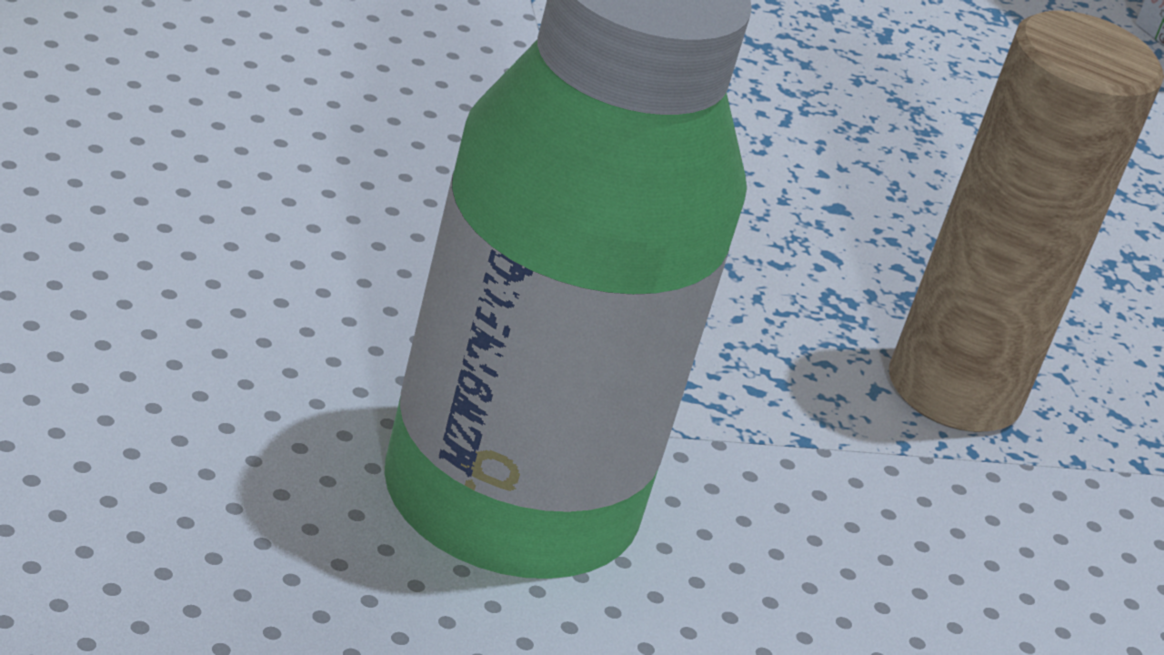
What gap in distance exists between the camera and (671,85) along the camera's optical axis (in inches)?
14.41

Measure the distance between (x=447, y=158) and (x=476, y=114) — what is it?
0.123 m

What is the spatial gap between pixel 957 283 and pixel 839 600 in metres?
0.068

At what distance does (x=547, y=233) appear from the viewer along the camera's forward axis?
37.4 centimetres

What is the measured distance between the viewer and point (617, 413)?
39.4 centimetres

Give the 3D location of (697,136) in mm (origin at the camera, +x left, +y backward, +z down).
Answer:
(-17, -374, -28)

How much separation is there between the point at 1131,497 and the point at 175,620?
0.186 metres

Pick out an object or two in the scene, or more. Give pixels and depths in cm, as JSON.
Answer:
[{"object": "bottle", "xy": [571, 286], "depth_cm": 37.7}]

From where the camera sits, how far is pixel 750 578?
425 mm

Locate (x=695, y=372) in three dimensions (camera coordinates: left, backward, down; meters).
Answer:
(-0.021, -0.468, 0.008)

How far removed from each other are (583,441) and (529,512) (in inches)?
0.66

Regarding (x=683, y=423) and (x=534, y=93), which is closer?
(x=534, y=93)

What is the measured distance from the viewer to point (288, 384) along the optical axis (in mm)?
438

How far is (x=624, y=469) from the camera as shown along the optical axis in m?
0.404

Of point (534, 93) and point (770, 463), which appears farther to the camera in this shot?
point (770, 463)

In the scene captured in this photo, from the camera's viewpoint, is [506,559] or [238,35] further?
[238,35]

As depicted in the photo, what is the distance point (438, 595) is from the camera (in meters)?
0.404

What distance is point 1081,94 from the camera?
1.405 feet
